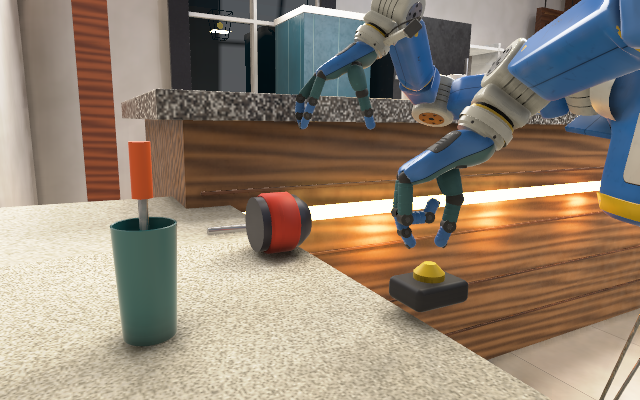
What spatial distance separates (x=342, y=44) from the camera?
340.0 centimetres

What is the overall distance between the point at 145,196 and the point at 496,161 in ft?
5.12

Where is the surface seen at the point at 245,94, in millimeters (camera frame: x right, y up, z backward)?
(-188, 266, -1104)

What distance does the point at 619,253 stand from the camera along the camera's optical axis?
228.6 cm

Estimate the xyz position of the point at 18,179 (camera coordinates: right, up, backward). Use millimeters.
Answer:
(-1688, 115, -2455)

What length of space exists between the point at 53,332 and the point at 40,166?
3.27 metres

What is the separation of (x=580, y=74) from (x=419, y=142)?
3.834ft

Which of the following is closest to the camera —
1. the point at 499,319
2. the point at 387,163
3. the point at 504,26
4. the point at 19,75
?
the point at 387,163

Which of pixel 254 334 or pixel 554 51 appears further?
pixel 254 334

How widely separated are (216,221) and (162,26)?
9.714 ft

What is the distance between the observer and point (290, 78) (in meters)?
3.50

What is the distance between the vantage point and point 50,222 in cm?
102.5

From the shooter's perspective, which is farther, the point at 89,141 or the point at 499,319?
the point at 89,141

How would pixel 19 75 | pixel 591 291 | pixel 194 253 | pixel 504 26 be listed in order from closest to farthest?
pixel 194 253 < pixel 591 291 < pixel 19 75 < pixel 504 26

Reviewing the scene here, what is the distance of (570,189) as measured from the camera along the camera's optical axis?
1.93 meters

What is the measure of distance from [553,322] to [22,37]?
3753mm

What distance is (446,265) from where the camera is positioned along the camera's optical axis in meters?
1.71

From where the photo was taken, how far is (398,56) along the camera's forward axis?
84.3 cm

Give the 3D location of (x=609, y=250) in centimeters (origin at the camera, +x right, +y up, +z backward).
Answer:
(147.7, -25.8, -223.7)

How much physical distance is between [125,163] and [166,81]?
2.416 feet

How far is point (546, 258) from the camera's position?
2000 mm

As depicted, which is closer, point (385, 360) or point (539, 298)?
point (385, 360)

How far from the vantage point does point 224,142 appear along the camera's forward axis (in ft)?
4.00
